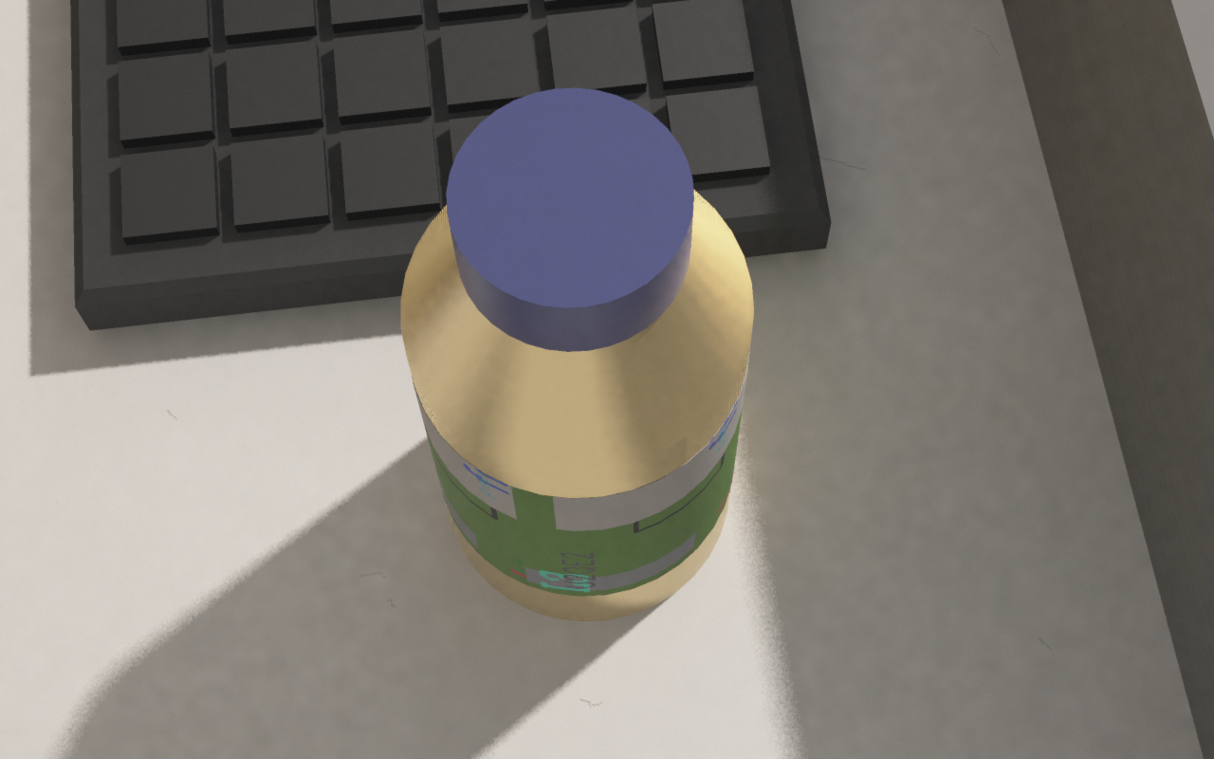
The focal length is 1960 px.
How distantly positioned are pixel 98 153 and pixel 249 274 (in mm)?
37

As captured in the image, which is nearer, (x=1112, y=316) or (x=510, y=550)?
(x=510, y=550)

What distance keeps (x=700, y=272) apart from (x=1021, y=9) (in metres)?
0.133

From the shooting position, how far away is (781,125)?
343 mm

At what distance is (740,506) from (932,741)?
5.0 cm

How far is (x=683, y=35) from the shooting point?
1.139 feet

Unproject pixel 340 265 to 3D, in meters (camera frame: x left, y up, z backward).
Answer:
(0.045, 0.019, -0.335)

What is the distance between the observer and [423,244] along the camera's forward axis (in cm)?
26.7

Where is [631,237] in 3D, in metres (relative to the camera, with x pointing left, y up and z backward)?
(-0.003, 0.017, -0.235)

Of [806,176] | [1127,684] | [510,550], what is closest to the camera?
[510,550]

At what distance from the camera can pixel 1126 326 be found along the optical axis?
32.2 cm

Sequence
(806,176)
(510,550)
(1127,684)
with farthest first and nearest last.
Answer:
(806,176), (1127,684), (510,550)

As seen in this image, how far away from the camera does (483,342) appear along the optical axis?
0.249m

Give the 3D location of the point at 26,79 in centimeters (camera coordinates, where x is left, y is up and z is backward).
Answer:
(10.8, 5.6, -36.5)

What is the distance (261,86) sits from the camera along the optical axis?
344 millimetres

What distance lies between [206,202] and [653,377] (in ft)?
0.383

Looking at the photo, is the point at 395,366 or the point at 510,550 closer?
the point at 510,550

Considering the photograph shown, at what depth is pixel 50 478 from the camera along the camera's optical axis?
1.098 feet

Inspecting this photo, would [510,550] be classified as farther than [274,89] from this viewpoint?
No

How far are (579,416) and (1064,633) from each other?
0.112 m

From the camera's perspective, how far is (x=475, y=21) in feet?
1.156

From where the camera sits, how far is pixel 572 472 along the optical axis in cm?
25.8

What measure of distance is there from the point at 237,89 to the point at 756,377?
0.104m
